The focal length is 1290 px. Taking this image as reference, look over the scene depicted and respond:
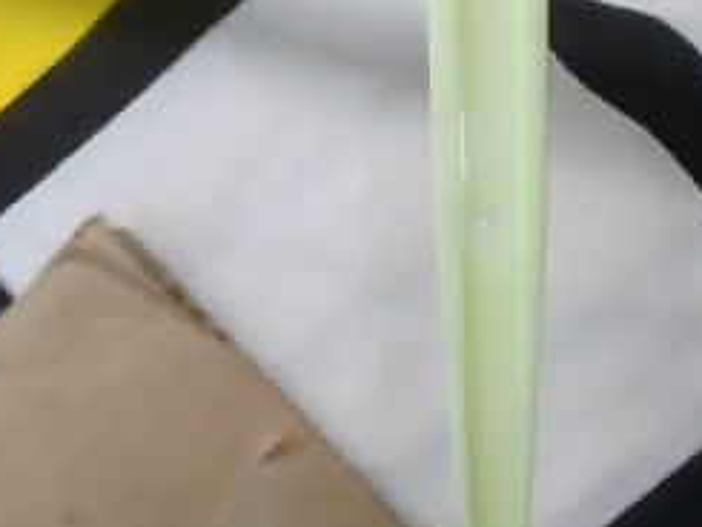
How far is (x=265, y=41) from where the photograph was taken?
330mm

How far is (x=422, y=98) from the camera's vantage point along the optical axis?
12.86 inches

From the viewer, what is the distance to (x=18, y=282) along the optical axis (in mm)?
346

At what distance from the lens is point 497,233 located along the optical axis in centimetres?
14.2

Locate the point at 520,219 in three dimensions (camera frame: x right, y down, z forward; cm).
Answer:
(1.8, -0.5, 14.1)

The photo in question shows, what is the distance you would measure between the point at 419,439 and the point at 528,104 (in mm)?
202

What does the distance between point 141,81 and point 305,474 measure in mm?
107

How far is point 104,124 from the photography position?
0.34 m

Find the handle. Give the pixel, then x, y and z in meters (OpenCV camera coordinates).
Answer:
(488, 267), at (0.015, 0.000, 0.142)

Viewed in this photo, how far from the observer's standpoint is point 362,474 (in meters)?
0.33

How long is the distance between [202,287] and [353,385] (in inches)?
1.81

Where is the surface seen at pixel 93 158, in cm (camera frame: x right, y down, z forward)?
(-6.4, -2.6, 34.2)

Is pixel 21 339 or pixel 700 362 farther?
pixel 21 339

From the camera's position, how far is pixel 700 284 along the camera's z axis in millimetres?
319

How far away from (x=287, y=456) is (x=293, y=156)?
0.250 ft

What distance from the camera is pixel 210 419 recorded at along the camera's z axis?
333 millimetres
